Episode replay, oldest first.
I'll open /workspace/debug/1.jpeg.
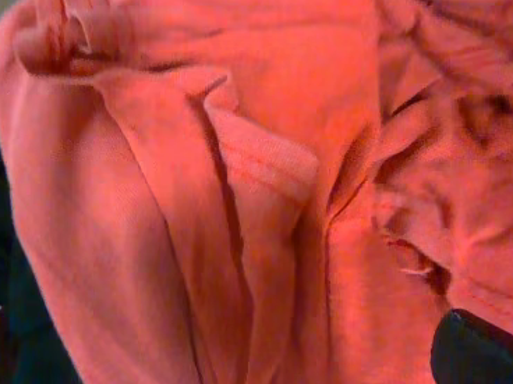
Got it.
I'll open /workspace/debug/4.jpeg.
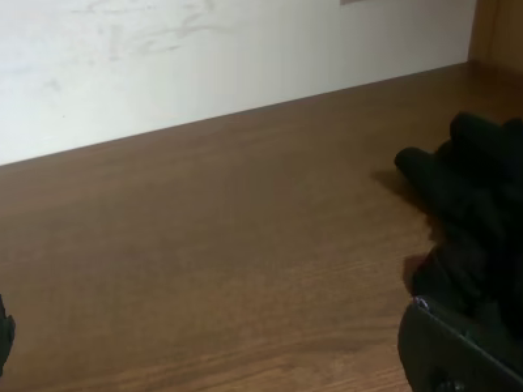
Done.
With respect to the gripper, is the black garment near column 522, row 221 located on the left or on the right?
Right.

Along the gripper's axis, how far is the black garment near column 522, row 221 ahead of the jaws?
0.178 metres.

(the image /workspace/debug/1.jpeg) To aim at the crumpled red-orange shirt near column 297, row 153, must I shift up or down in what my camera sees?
Up.

